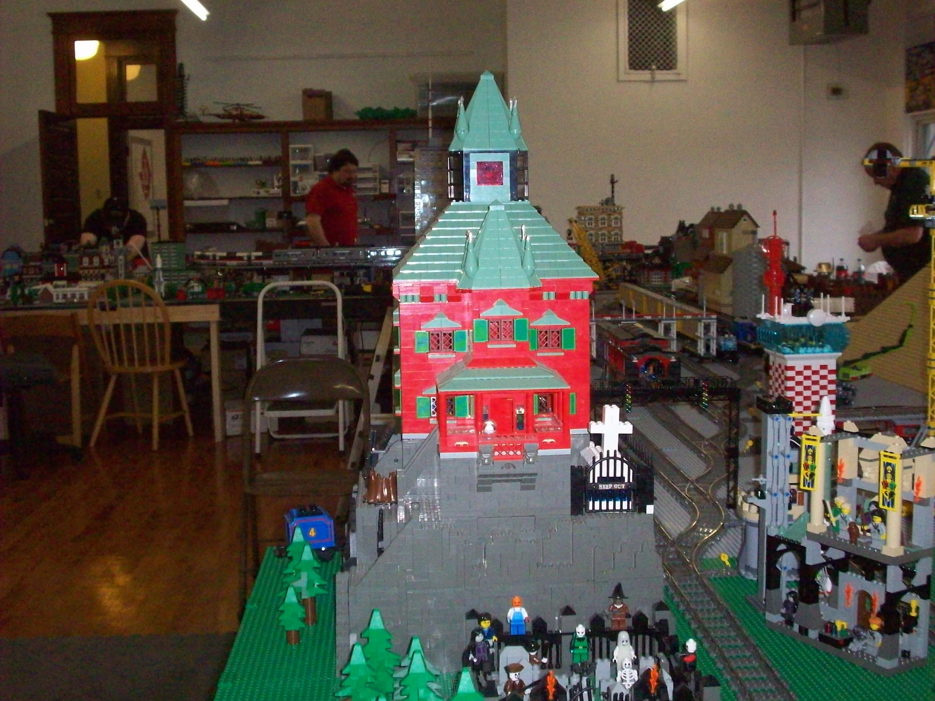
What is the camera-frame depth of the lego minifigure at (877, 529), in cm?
135.3
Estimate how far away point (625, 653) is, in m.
1.317
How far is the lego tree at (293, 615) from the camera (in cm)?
146.6
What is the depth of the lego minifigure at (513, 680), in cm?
127.3
